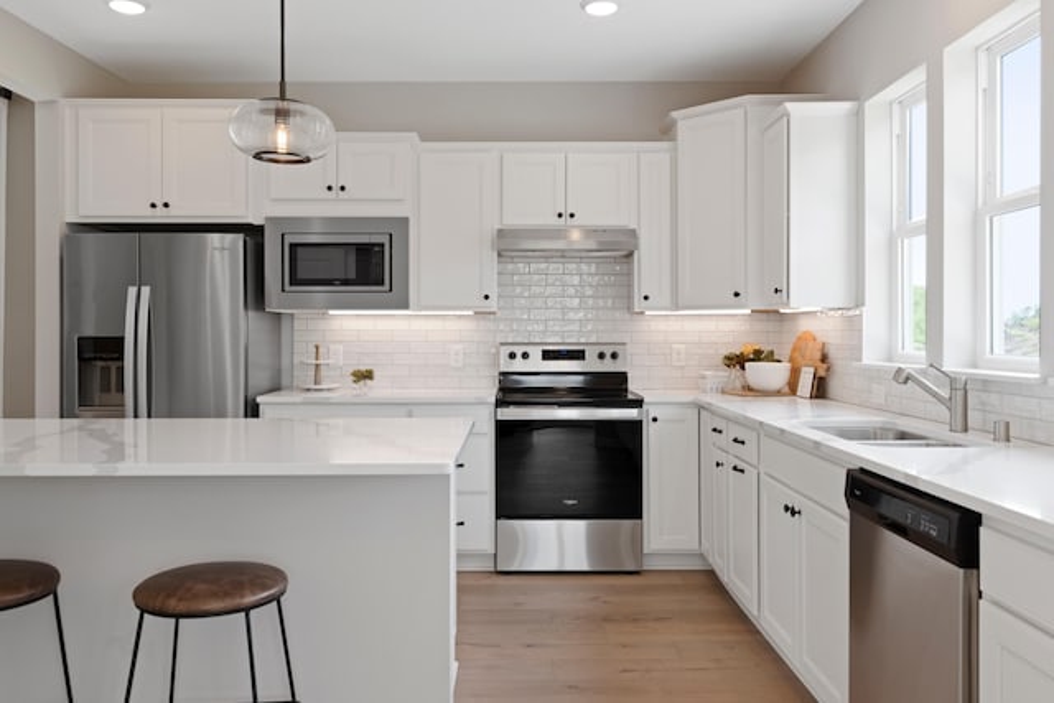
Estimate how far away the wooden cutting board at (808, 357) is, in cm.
395.3
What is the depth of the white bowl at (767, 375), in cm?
395.9
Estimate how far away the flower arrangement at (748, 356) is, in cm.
416.4
